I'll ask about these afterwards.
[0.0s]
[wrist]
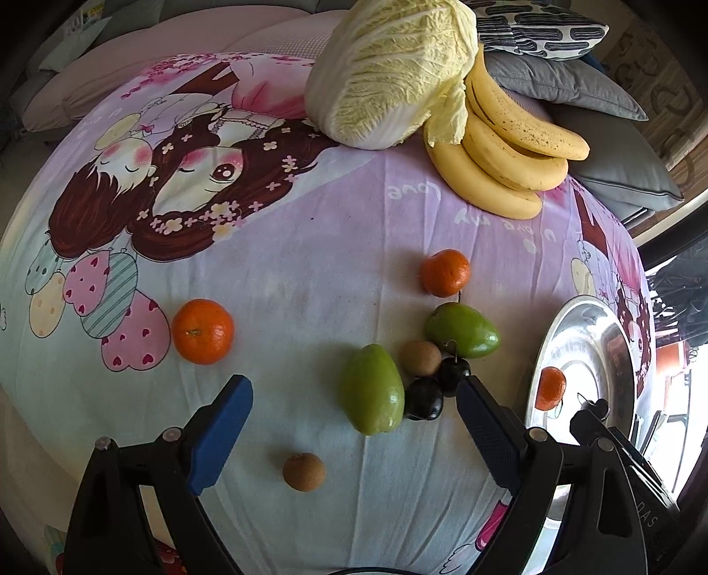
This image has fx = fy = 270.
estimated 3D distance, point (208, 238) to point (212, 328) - 8.0 centimeters
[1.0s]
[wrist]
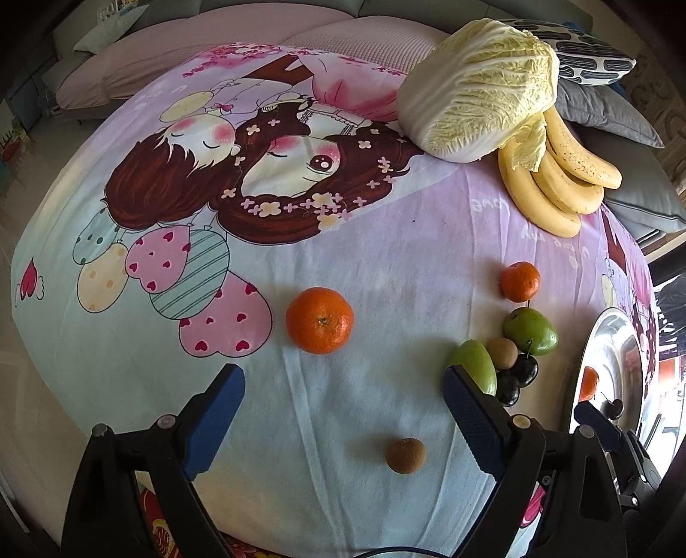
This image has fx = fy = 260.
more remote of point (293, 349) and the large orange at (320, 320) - point (293, 349)
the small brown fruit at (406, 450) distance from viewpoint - 13.7 centimeters
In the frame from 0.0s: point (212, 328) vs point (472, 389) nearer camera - point (472, 389)
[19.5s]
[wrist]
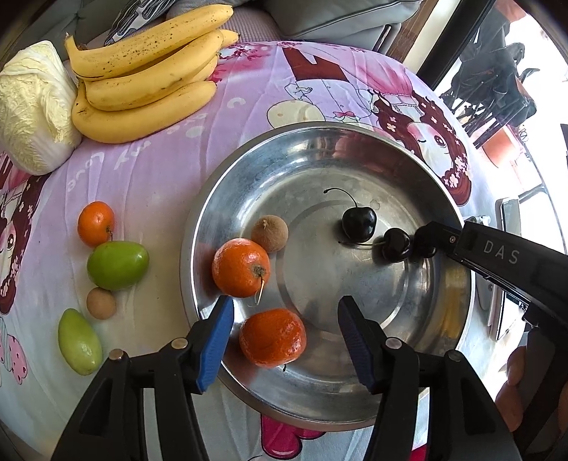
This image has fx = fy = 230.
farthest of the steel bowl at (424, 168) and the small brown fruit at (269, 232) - the steel bowl
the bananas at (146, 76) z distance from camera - 14.2 centimeters
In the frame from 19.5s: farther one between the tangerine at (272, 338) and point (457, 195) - point (457, 195)
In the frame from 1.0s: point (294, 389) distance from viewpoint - 15.5 centimeters
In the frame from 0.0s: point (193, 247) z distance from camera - 17.3 centimeters
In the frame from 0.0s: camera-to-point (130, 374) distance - 13.8 centimeters
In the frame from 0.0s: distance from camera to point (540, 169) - 19.4 centimeters
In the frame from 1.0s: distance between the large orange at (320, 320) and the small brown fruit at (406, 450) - 9.6 centimeters
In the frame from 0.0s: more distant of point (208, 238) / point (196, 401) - point (208, 238)
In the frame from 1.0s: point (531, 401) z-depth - 16.8 centimeters
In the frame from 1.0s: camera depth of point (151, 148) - 18.4 centimeters
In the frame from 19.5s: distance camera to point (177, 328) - 13.1 centimeters
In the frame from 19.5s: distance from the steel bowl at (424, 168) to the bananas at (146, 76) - 27.2 centimeters
